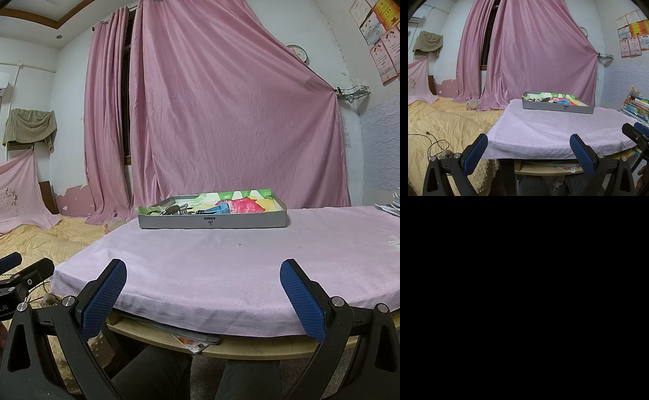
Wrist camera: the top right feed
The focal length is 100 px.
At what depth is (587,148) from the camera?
71 millimetres

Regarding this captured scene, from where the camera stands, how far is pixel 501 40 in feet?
3.693

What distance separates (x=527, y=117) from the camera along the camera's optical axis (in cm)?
31.4

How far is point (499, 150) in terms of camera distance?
184mm

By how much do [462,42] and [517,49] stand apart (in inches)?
42.61

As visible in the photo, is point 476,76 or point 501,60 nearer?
point 501,60

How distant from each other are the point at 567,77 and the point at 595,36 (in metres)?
1.014

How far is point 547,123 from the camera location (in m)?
0.287

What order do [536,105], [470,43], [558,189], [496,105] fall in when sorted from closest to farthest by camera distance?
[536,105] → [558,189] → [496,105] → [470,43]

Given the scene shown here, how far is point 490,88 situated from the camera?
1.195 m

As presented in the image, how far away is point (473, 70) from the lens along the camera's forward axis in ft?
4.351

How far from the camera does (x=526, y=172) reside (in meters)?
0.240

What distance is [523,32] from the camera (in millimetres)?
1155

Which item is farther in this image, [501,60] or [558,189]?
[501,60]

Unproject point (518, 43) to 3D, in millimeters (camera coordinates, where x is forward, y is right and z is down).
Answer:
(1161, -128, -717)

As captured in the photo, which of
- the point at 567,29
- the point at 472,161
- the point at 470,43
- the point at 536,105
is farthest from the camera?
the point at 470,43

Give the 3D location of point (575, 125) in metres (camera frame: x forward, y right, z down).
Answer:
(0.282, 0.151, 0.085)

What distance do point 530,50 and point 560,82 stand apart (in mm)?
573

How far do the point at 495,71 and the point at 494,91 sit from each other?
0.818 feet

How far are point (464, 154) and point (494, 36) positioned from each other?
1.427 m

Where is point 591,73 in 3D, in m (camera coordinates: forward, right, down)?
(1.200, 0.914, -0.369)

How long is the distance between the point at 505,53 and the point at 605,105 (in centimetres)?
167.1

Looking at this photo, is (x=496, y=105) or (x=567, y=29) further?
(x=567, y=29)
